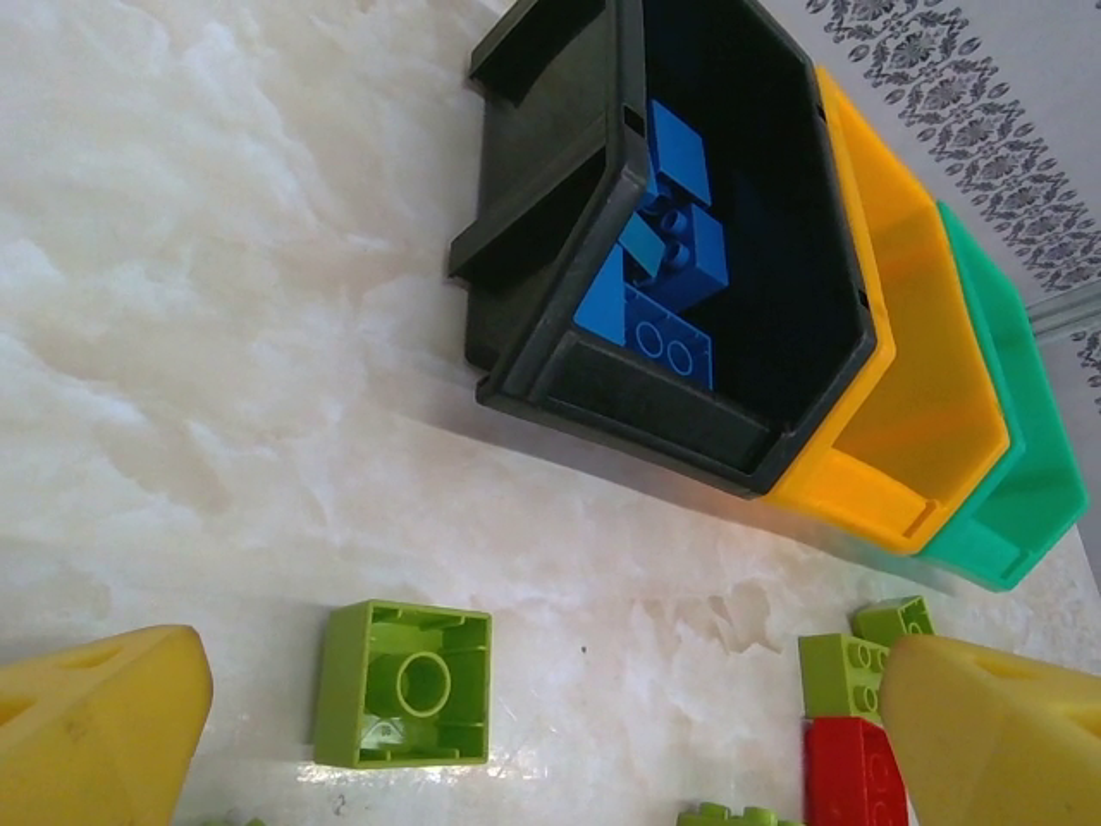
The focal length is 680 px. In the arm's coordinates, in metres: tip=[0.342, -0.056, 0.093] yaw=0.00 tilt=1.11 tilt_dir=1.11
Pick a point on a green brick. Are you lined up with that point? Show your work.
Green brick: pixel (405, 684)
Going straight down, the gripper lands at: (338, 695)
Gap right in the image ≈ 0.017 m
Gap up in the image ≈ 0.003 m
Image right, in the arm's axes = (cos(yaw), sin(yaw)) = (cos(0.00), sin(0.00)) = (1.000, 0.000)
Image up, in the arm's axes = (-sin(yaw), cos(yaw)) = (0.000, 1.000)
Move = gap right · image right + gap up · image up = 0.017 · (1.000, 0.000) + 0.003 · (0.000, 1.000) = (0.017, 0.003) m
Target = tip + move = (0.342, -0.056) + (0.017, 0.003) = (0.359, -0.053) m
Distance to move = √(0.017² + 0.003²) = 0.017 m
Lined up (within 0.02 m)? 0.017 < 0.02, so yes
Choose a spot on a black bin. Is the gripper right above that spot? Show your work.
Black bin: pixel (535, 226)
Going straight down, the gripper lands at: (338, 695)
Gap right in the image ≈ 0.025 m
Gap up in the image ≈ 0.117 m
Image right, in the arm's axes = (cos(yaw), sin(yaw)) = (cos(0.00), sin(0.00)) = (1.000, 0.000)
Image up, in the arm's axes = (-sin(yaw), cos(yaw)) = (0.000, 1.000)
Move = gap right · image right + gap up · image up = 0.025 · (1.000, 0.000) + 0.117 · (0.000, 1.000) = (0.025, 0.117) m
Target = tip + move = (0.342, -0.056) + (0.025, 0.117) = (0.367, 0.061) m
Distance to move = √(0.025² + 0.117²) = 0.120 m
Lined up (within 0.02 m)? 0.120 ≥ 0.02, so no
